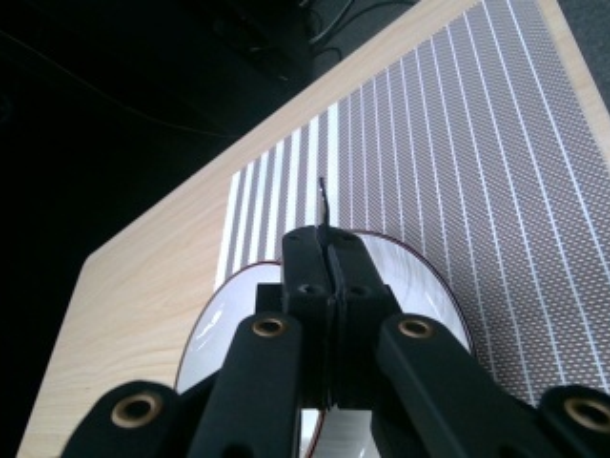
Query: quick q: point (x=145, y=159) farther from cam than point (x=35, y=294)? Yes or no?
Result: yes
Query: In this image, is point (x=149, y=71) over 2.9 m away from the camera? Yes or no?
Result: no
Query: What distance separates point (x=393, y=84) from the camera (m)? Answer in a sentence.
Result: From the lens, point (x=393, y=84) is about 0.319 m away.
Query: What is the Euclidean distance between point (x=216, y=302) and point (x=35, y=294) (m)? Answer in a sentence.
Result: From point (x=216, y=302) to point (x=35, y=294) it is 1.245 m.
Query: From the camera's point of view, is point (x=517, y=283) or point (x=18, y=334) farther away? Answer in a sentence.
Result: Of point (x=18, y=334) and point (x=517, y=283), the one farther from the camera is point (x=18, y=334).
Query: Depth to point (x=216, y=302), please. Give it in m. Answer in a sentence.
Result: From the lens, point (x=216, y=302) is about 0.231 m away.
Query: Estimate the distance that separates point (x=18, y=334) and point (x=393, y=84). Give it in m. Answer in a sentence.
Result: From point (x=18, y=334) to point (x=393, y=84) it is 1.285 m.
